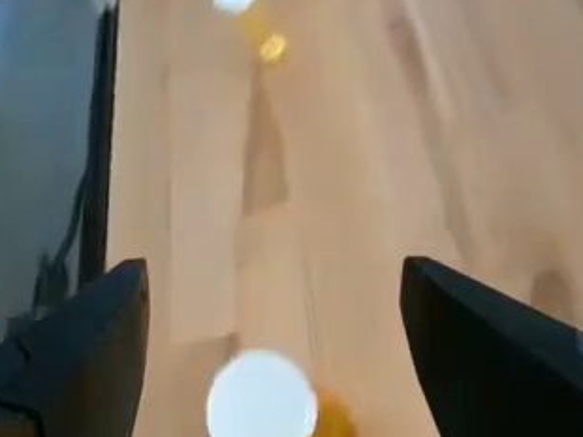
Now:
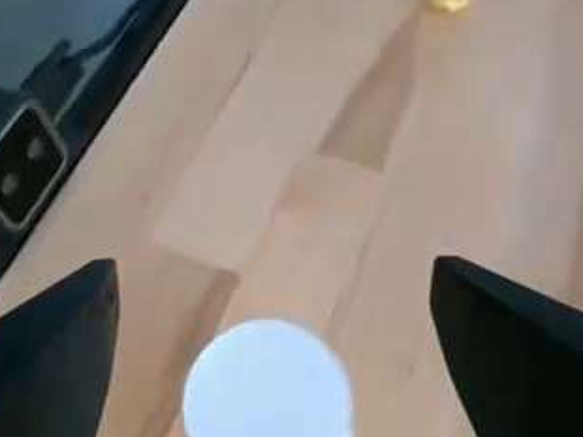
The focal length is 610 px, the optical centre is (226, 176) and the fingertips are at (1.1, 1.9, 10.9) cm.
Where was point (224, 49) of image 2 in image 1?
[150, 185]
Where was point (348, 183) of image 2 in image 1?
[271, 225]
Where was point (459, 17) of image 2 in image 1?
[285, 59]
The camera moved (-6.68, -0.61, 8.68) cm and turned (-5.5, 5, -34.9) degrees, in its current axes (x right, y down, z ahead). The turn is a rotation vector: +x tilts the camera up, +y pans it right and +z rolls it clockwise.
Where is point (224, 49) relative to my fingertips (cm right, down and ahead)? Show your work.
Same point in image 1: (150, 185)
Lens distortion: small
Corrected for the turn = (150, 185) rotated by (5.5, -5, 34.9) degrees = (124, 67)
Parallax in x = 124 - 224 = -100 px
Pixels from centre = 124 - 226 = -102 px
Depth = (focal length * move right - pixels from centre * move ahead) / parallax = (610 * (-6.68) - (-102) * 8.68) / (-100) = (-4074.8 - (-885.36)) / (-100) = -3189.44 / (-100) = 31.9 cm
Right of the camera = (x - centre x) * depth / focal length = (224 - 226) * 31.9 / 610 = -0.1 cm
Down from the camera = (y - centre y) * depth / focal length = (49 - 176) * 31.9 / 610 = -6.6 cm
Offset = (right, down, depth) - fingertips = (-0.1, -6.6, 31.9) - (1.1, 1.9, 10.9) = (-1.2, -8.5, 21.0) cm
Between the fingers? no
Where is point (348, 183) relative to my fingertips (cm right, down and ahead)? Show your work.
Same point in image 1: (271, 225)
Lens distortion: small
Corrected for the turn = (271, 225) rotated by (5.5, -5, 34.9) degrees = (202, 171)
Parallax in x = 202 - 348 = -146 px
Pixels from centre = 202 - 226 = -24 px
Depth = (focal length * move right - pixels from centre * move ahead) / parallax = (610 * (-6.68) - (-24) * 8.68) / (-146) = (-4074.8 - (-208.32)) / (-146) = -3866.48 / (-146) = 26.5 cm
Right of the camera = (x - centre x) * depth / focal length = (348 - 226) * 26.5 / 610 = 5.3 cm
Down from the camera = (y - centre y) * depth / focal length = (183 - 176) * 26.5 / 610 = 0.3 cm
Offset = (right, down, depth) - fingertips = (5.3, 0.3, 26.5) - (1.1, 1.9, 10.9) = (4.2, -1.6, 15.6) cm
Between the fingers? no
